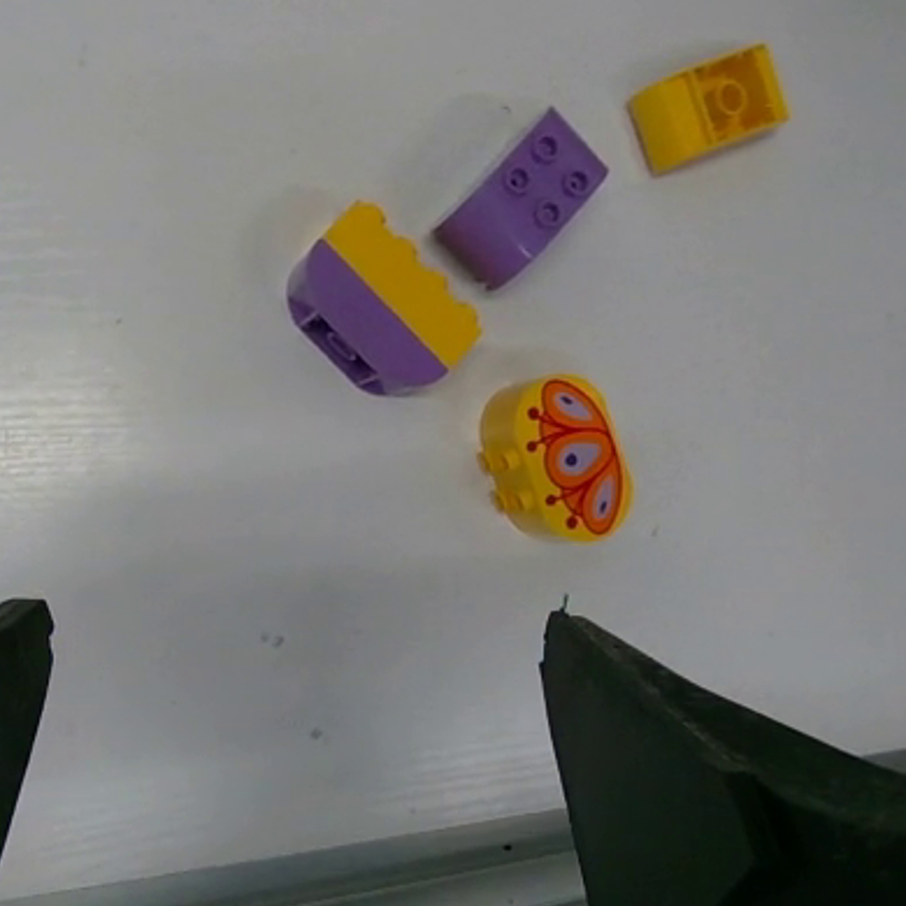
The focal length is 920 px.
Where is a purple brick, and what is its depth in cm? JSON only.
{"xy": [500, 228], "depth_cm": 31.5}
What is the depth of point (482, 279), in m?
0.34
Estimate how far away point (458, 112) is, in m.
0.35
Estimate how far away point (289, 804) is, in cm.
34.3
